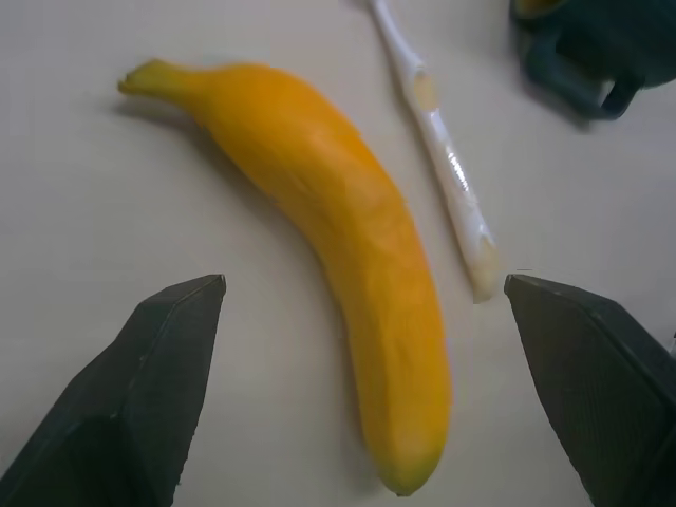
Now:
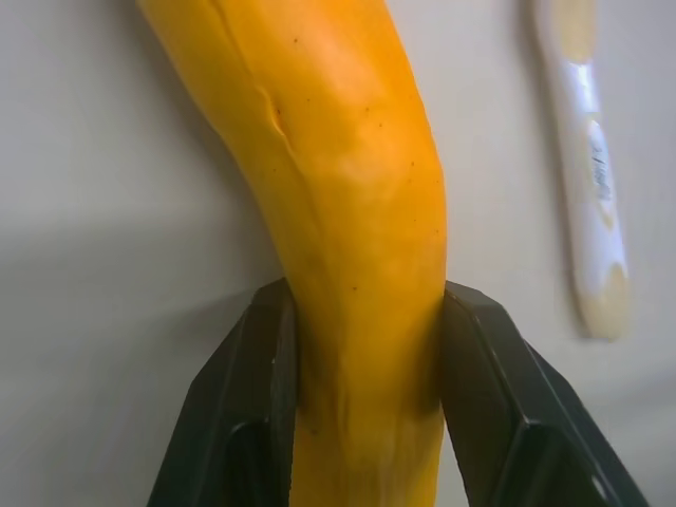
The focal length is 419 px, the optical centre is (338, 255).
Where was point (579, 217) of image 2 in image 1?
[452, 207]
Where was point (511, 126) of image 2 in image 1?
[396, 150]
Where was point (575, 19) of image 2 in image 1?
[424, 85]
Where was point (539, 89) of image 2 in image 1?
[411, 128]
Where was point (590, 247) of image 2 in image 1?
[464, 227]
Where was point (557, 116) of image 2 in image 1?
[425, 144]
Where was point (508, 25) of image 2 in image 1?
[384, 90]
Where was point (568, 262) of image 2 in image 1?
[453, 242]
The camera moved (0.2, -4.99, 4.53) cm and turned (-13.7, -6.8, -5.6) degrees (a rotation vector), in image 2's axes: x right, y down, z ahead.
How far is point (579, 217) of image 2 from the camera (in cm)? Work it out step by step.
Match in image 1: (452, 207)
Lens distortion: small
Without the rotation = (452, 207) rotated by (13.7, 6.8, 5.6) degrees = (526, 112)
Disparity in y = 112 - 217 = -105 px
Pixels from centre = 112 - 255 = -143 px
Depth = (focal length × move down - pixels from centre × move ahead) / disparity = (419 × (-4.99) - (-143) × 4.53) / (-105) = (-2090.81 - (-647.79)) / (-105) = -1443.02 / (-105) = 13.7 cm
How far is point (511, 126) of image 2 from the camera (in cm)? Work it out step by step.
Match in image 1: (396, 150)
Lens distortion: small
Without the rotation = (396, 150) rotated by (13.7, 6.8, 5.6) degrees = (473, 40)
Disparity in y = 40 - 126 = -86 px
Pixels from centre = 40 - 255 = -215 px
Depth = (focal length × move down - pixels from centre × move ahead) / disparity = (419 × (-4.99) - (-215) × 4.53) / (-86) = (-2090.81 - (-973.95)) / (-86) = -1116.86 / (-86) = 13.0 cm
